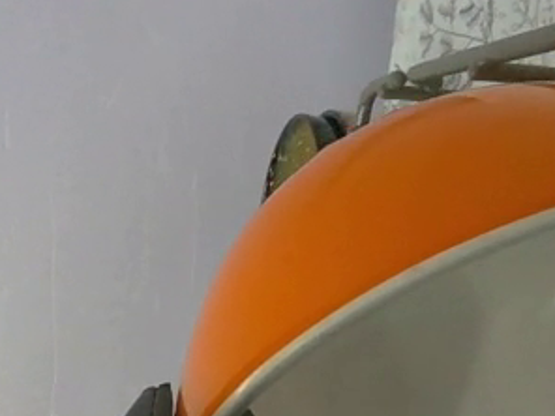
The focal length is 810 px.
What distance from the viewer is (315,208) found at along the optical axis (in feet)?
0.378

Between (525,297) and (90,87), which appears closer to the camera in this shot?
(525,297)

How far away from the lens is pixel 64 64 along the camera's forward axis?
560 mm

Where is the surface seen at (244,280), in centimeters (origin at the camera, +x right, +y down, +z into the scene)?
(-0.5, 1.0, 11.6)

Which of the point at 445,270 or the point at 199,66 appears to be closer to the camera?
the point at 445,270

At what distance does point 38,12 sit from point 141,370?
0.266 meters

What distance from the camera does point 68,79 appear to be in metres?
0.562

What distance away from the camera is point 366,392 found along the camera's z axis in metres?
0.173

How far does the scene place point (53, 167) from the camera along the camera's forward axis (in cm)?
56.8

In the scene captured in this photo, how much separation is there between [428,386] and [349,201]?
0.082 metres

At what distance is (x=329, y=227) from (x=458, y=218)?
0.018m

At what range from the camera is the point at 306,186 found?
0.404 ft

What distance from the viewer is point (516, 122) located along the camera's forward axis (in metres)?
0.112

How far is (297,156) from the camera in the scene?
407 mm

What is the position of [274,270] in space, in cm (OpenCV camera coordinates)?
(-0.1, 0.9, 11.1)

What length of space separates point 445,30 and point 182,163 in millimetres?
215

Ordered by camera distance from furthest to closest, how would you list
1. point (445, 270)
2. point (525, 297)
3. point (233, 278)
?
point (525, 297) → point (233, 278) → point (445, 270)

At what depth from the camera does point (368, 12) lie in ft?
1.944

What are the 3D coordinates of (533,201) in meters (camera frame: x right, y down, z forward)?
(0.029, 0.000, 0.098)

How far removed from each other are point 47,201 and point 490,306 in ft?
1.467

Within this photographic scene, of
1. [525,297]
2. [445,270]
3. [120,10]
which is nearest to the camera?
[445,270]

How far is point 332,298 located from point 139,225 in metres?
0.498
